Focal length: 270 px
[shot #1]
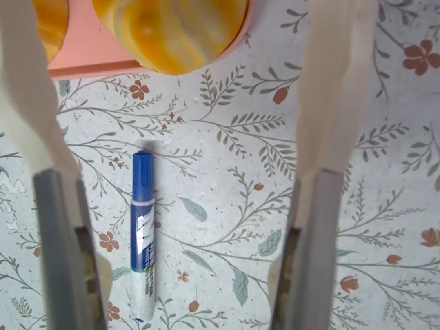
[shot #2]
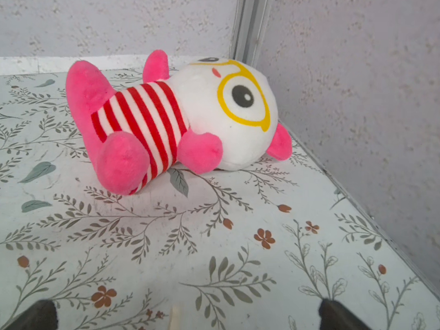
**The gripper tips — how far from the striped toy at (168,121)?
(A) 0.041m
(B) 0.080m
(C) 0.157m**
C

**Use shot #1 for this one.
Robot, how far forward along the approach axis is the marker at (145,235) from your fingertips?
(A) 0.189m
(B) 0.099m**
B

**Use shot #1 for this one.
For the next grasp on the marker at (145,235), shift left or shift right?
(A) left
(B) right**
A

